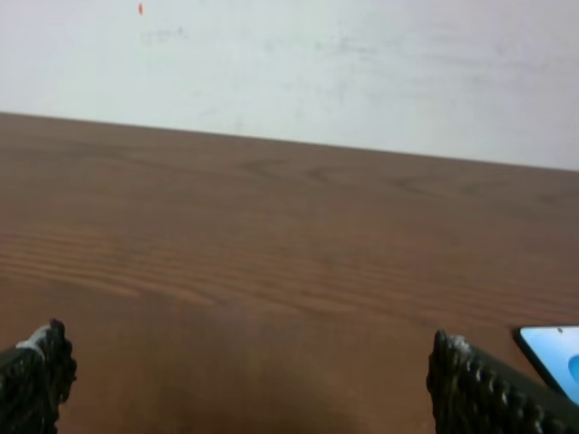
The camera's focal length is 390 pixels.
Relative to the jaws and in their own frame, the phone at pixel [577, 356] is 24.3 centimeters right, 14.9 centimeters down and 14.5 centimeters forward.
